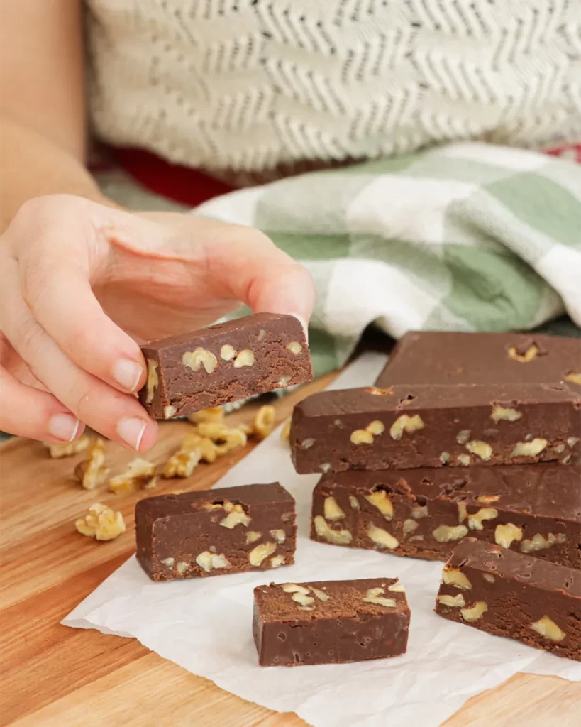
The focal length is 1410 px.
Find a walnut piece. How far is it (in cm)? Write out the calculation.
Location: (92, 466)
Edge pixels: (86, 489), (100, 439)
Size in the image = sqrt((100 - 86)^2 + (489 - 439)^2) = 52 px
Physical size: about 2.1 cm
Depth = focal length * physical size / size in the image = 1410 * 2.1 / 52 = 56.9 cm
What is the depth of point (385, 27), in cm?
65.5
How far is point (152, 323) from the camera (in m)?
0.568
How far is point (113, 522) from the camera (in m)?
0.536
